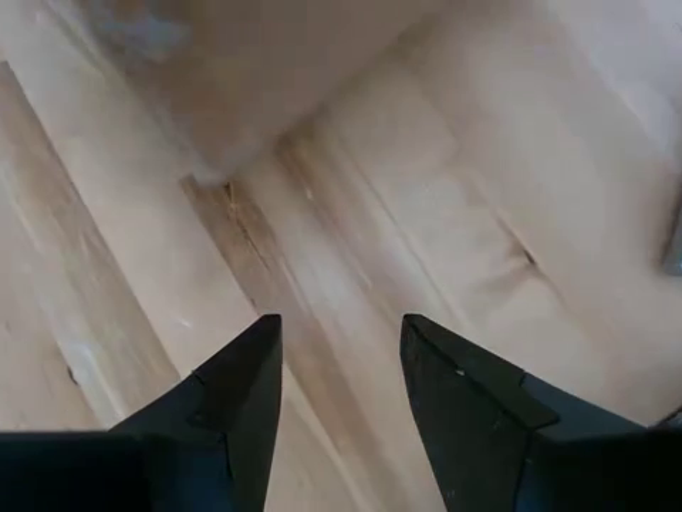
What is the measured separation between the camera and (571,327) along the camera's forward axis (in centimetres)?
23.3

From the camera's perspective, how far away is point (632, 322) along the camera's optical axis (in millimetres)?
236

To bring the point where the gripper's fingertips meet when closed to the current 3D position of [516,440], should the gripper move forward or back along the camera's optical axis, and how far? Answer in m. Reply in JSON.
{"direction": "back", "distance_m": 0.047}

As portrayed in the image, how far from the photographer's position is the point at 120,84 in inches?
9.23

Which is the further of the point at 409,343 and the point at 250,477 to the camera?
the point at 409,343

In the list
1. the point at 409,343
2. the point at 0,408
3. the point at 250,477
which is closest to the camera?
the point at 250,477

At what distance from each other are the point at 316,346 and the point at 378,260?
0.170ft

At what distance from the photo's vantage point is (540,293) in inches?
9.22

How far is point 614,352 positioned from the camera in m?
0.233

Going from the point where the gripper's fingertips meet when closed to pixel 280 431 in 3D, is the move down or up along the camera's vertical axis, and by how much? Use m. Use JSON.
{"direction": "down", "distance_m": 0.063}

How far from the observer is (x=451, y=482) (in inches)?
3.28

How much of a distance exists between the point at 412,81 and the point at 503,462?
0.715 feet

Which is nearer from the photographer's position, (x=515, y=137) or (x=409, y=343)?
(x=409, y=343)

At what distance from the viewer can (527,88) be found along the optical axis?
25.1 centimetres

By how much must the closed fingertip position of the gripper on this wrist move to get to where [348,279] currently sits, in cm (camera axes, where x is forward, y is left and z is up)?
(11.8, -0.2, 0.7)

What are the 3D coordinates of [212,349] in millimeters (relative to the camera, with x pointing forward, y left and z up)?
(217, 62, -45)

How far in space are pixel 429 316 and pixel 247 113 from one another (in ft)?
0.455

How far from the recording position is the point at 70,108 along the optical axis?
9.07 inches

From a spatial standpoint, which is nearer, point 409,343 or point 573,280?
point 409,343

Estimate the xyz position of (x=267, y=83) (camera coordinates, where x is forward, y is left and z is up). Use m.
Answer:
(0.241, 0.039, 0.091)

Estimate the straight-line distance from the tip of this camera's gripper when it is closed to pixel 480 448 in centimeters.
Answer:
4.4

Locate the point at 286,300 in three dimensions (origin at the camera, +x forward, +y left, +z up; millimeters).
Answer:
(224, 27, -22)

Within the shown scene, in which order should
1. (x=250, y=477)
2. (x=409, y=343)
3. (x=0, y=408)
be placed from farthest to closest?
(x=0, y=408), (x=409, y=343), (x=250, y=477)

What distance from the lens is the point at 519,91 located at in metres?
0.250

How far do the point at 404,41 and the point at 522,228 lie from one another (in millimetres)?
116

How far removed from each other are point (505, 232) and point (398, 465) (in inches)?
4.89

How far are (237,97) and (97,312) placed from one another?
0.130 m
